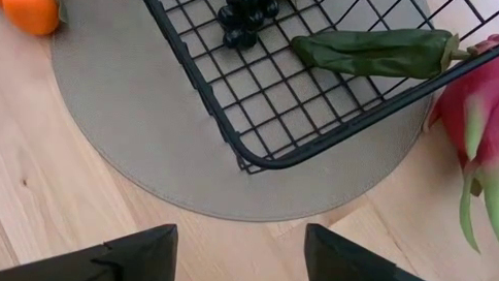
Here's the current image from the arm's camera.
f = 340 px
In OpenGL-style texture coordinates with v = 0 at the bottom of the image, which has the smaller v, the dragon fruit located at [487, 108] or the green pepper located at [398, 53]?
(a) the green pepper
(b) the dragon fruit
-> (b) the dragon fruit
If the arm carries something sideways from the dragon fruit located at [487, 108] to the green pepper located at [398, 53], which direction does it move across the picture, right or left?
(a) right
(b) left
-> (b) left
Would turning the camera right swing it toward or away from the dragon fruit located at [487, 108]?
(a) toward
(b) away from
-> (a) toward
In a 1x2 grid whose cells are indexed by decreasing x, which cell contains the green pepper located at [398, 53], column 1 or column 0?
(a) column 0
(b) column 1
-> (a) column 0
